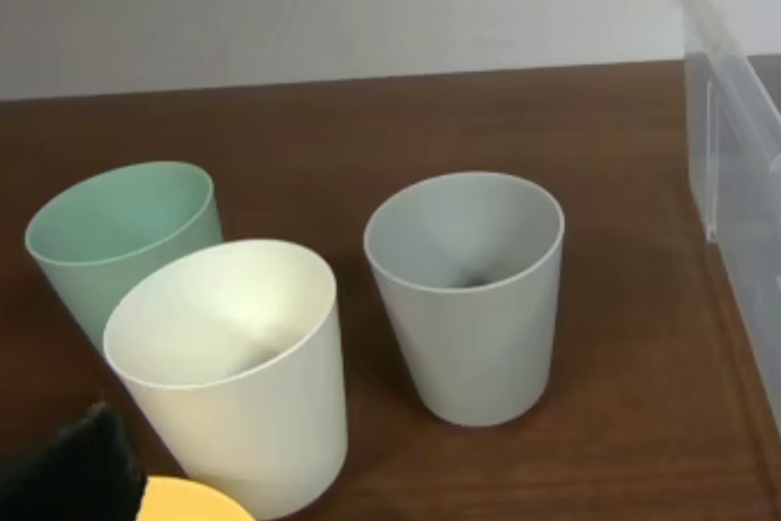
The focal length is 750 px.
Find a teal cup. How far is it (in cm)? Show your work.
Pixel: (132, 220)
Opposite edges: (57, 292), (193, 167)
Size in the image = √((193 - 57)² + (292 - 167)²) = 185 px
Actual size ≈ 7.9 cm
Distance = focal length × actual size / size in the image = 750 × 7.9 / 185 = 32.0 cm
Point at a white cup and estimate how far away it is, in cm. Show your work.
Pixel: (224, 356)
Opposite edges: (181, 260), (332, 480)
Size in the image = √((332 - 181)² + (480 - 260)²) = 267 px
Actual size ≈ 10.0 cm
Distance = focal length × actual size / size in the image = 750 × 10.0 / 267 = 28.1 cm
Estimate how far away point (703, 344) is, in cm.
34.0
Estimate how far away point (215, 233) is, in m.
0.325
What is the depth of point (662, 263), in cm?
39.1
